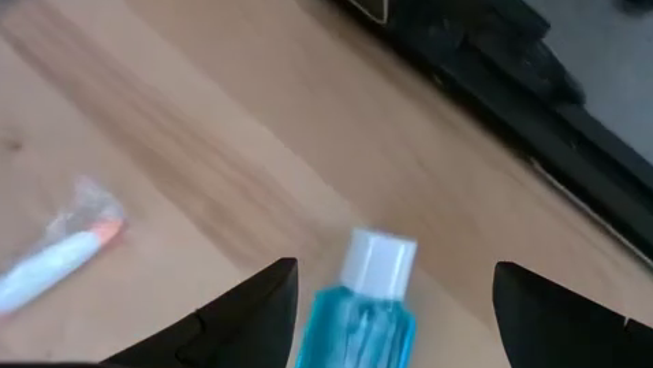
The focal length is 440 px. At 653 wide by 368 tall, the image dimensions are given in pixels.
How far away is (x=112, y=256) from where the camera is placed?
0.586 ft

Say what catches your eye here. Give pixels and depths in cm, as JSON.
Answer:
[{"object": "small blue bottle", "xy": [353, 341], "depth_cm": 13.7}, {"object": "orange-and-white toothbrush", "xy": [23, 279], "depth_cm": 17.8}]

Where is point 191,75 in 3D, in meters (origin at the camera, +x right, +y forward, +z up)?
(-0.052, 0.176, 0.042)

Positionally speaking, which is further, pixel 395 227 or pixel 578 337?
pixel 395 227

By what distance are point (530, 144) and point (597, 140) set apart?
0.021 metres

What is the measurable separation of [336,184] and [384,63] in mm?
47

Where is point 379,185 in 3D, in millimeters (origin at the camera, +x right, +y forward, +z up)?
(19, 158, -1)

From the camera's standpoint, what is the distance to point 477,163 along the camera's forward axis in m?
0.151

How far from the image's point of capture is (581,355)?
6.8cm

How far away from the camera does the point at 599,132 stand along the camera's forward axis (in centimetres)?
14.0

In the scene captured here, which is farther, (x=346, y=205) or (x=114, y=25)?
(x=114, y=25)

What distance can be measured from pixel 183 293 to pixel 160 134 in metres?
0.062

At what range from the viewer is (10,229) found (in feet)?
0.622

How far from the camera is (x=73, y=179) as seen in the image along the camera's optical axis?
18.5 centimetres

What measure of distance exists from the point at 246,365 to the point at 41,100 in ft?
0.560

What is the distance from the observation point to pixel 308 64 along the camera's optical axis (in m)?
0.167

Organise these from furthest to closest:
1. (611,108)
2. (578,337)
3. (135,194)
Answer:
(135,194), (611,108), (578,337)

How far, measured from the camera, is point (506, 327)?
9.4 cm
